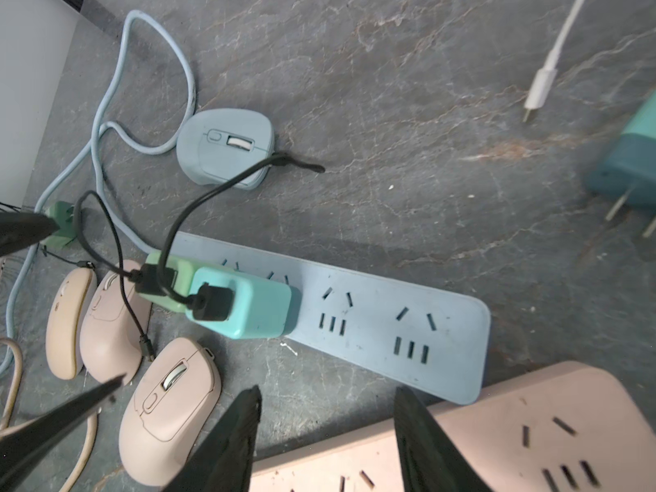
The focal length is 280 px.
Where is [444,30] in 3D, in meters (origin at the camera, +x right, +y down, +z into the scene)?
(0.077, -0.133, 0.182)

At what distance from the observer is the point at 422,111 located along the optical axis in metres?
0.179

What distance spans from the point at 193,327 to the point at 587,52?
0.311 meters

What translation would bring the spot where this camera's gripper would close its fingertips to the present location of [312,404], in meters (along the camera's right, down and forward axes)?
(-0.010, 0.044, 0.082)

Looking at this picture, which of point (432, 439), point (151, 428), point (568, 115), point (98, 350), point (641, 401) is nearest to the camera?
point (432, 439)

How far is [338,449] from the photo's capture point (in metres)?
0.138

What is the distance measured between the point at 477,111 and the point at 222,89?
0.770 ft

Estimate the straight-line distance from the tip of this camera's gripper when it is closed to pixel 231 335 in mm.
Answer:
52

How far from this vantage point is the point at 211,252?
0.658 ft

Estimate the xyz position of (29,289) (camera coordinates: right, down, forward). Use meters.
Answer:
(-0.426, 0.058, 0.389)

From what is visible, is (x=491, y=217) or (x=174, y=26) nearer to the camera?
(x=491, y=217)

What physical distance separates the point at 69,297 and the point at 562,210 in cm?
42.3

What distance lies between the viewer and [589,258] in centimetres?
13.1

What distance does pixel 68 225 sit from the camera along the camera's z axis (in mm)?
343

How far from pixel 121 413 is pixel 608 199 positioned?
1.275 ft

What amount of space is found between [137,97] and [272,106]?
9.13 inches

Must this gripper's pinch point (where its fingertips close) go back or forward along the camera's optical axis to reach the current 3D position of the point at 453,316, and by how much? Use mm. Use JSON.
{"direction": "forward", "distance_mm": 31}

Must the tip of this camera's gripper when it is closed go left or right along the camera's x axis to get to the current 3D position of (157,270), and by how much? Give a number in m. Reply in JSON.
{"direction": "left", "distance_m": 0.084}

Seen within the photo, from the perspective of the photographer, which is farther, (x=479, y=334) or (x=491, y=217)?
(x=491, y=217)

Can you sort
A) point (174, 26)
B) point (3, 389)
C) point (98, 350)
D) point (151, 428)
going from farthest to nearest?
1. point (3, 389)
2. point (174, 26)
3. point (98, 350)
4. point (151, 428)

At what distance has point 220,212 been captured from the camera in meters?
0.245

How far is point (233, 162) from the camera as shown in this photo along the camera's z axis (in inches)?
8.27

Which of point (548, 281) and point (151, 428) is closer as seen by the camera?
point (548, 281)

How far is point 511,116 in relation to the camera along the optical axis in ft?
0.511

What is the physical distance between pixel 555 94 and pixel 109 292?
0.358 metres

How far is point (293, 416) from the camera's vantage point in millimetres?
181

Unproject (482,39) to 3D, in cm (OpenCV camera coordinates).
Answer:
(9.5, -11.9, 17.0)
